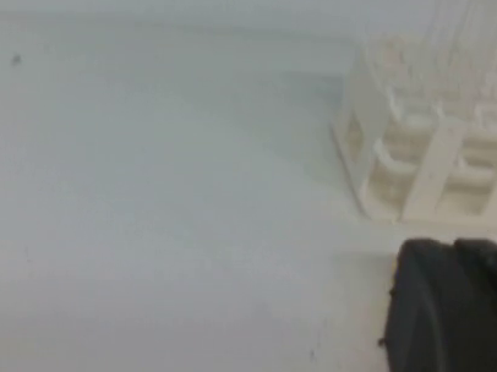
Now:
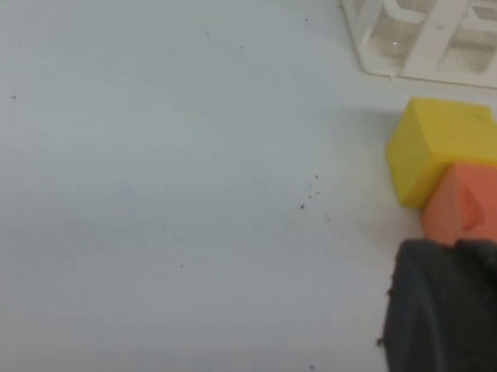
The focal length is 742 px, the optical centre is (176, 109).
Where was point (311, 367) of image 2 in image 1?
out of view
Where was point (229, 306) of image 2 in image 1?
out of view
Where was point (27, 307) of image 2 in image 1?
out of view
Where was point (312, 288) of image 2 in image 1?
out of view
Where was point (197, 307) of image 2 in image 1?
out of view
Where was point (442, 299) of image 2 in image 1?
on the gripper
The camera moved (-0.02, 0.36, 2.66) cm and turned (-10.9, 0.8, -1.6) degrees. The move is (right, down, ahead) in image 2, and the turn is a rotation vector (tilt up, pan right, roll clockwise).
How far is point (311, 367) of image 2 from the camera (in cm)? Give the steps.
Same point in image 1: out of view, so can't triangulate
Estimated depth ≈ 24.3 cm
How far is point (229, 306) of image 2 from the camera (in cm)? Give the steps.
Same point in image 1: out of view, so can't triangulate
Estimated depth ≈ 25.7 cm
